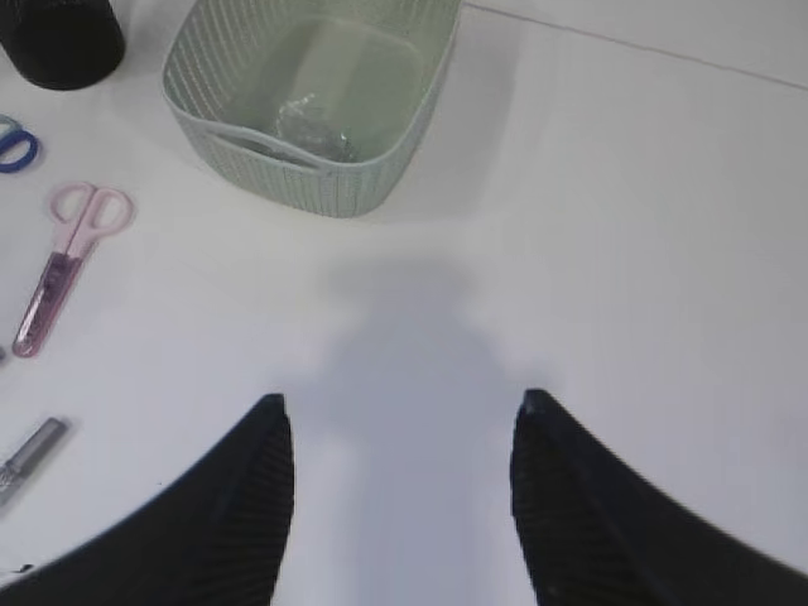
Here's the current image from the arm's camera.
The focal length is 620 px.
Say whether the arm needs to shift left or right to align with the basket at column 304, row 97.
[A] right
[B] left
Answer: B
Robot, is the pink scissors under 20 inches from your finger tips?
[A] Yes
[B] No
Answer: A
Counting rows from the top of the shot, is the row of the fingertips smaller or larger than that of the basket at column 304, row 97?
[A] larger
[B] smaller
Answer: A
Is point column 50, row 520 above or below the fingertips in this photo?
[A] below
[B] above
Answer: A
